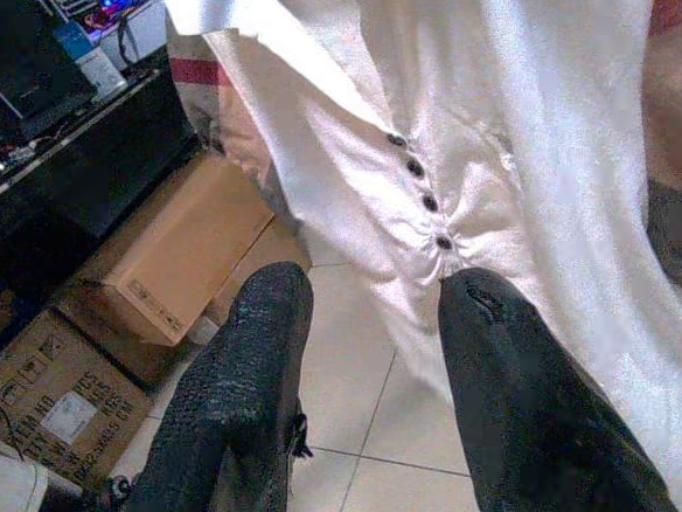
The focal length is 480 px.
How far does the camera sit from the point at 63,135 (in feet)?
2.88

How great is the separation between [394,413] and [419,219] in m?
0.73

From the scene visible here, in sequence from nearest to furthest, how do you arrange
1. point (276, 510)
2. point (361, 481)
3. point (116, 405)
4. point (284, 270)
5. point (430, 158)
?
point (276, 510) → point (284, 270) → point (430, 158) → point (361, 481) → point (116, 405)

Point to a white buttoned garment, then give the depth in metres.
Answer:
(473, 132), 0.234 metres

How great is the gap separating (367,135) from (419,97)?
0.05 meters

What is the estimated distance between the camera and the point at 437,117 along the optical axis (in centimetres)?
24.4

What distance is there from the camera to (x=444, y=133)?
24.9 centimetres

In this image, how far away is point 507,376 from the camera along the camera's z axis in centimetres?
6.6

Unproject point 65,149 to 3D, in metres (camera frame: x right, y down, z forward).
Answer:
(-0.512, -0.199, 0.873)

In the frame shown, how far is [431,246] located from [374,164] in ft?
0.22

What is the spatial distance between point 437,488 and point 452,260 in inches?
25.96

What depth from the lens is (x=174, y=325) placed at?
3.486 feet

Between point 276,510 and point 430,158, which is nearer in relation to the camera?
point 276,510

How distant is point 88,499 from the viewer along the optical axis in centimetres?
100.2

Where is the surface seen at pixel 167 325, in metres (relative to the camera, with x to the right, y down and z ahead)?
(-0.386, 0.155, 1.050)

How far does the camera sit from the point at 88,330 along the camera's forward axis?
117.0cm

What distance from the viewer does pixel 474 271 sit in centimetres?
9.3

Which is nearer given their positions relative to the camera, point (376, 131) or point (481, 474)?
point (481, 474)
